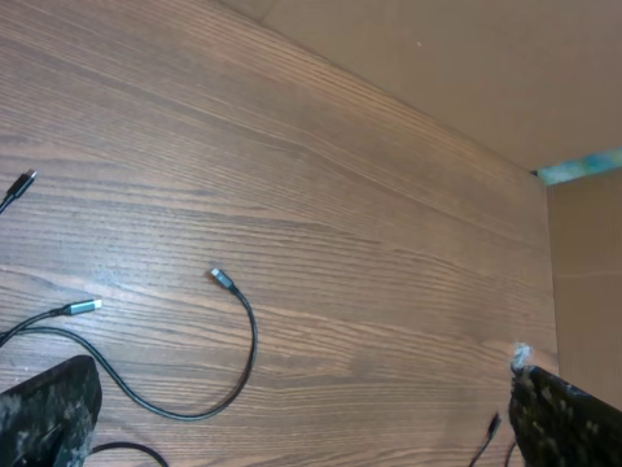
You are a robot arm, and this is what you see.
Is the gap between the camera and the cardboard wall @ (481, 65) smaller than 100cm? yes
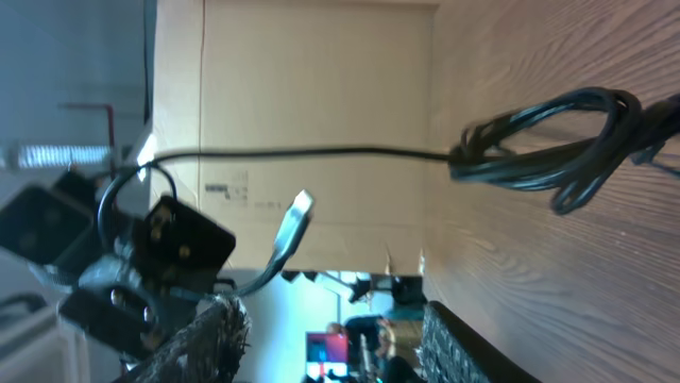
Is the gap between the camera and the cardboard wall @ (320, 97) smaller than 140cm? yes
